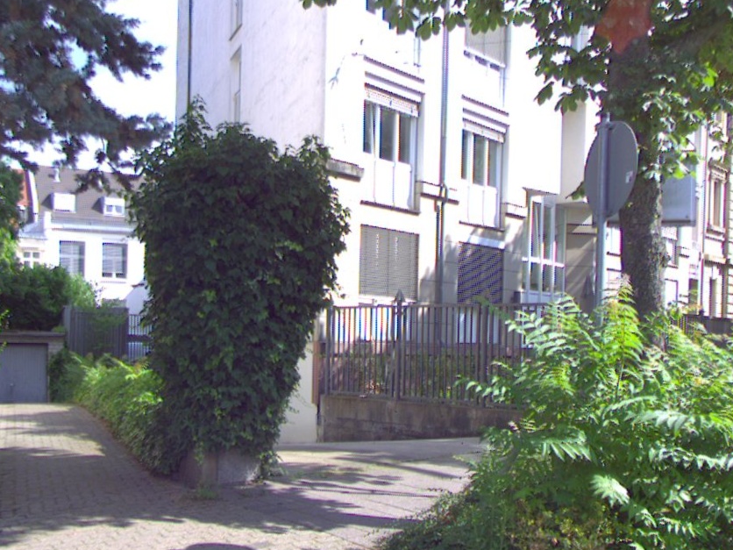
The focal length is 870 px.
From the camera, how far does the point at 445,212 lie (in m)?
21.2

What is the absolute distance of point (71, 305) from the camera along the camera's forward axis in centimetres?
2909

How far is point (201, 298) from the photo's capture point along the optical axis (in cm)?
743

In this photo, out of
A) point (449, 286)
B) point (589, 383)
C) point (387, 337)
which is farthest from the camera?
point (449, 286)

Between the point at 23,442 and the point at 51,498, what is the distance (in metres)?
3.75

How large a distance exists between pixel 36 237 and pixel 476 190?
126 ft

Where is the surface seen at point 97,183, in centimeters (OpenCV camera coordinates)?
(-228, -75, 729)

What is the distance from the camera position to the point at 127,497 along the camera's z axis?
23.1 ft

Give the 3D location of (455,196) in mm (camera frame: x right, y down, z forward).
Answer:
(2105, -1790, 21648)

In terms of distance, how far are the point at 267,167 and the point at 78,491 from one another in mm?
3205

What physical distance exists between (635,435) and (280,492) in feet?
11.5

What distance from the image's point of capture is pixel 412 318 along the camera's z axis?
806 inches

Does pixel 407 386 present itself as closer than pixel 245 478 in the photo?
No

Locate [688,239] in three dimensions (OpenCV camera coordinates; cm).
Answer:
(1150, -114, 3303)

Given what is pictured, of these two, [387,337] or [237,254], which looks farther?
[387,337]

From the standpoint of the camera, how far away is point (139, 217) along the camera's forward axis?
769 cm

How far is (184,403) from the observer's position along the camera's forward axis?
770 cm

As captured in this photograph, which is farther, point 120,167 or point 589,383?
point 120,167

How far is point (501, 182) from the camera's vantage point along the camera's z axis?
2369 centimetres

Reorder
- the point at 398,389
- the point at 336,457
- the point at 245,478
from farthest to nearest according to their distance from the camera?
the point at 398,389, the point at 336,457, the point at 245,478

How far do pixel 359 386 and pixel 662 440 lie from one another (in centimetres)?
1222

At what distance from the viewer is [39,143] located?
5324 mm

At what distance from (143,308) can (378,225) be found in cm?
1172
